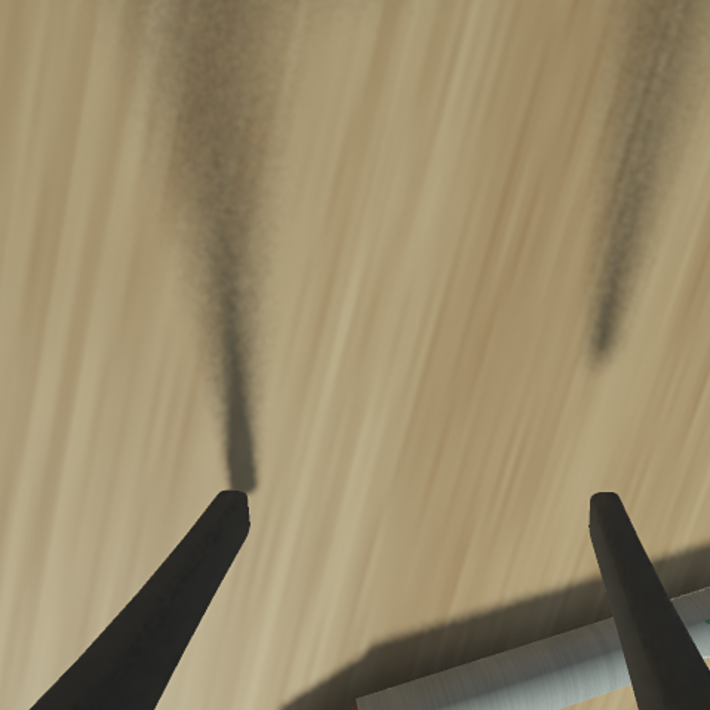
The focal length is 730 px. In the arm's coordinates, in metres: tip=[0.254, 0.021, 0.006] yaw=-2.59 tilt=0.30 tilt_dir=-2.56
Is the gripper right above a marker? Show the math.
Marker: pixel (598, 649)
Where the gripper would land: (402, 478)
Offset right in the picture: about 0.041 m
Offset up in the picture: about -0.042 m
Picture right, in the arm's axes = (cos(yaw), sin(yaw)) = (cos(-2.59), sin(-2.59)) = (-0.852, -0.524)
Picture up, in the arm's axes = (-sin(yaw), cos(yaw)) = (0.524, -0.852)
Move = offset right * picture right + offset up * picture up = 0.041 * (-0.852, -0.524) + (-0.042) * (0.524, -0.852) = (-0.057, 0.014) m
Goal = tip + move = (0.254, 0.021) + (-0.057, 0.014) = (0.197, 0.035) m
Distance to move = sqrt((-0.057)^2 + 0.014^2) = 0.059 m
Lined up (within 0.02 m)? 0.059 >= 0.02, so no
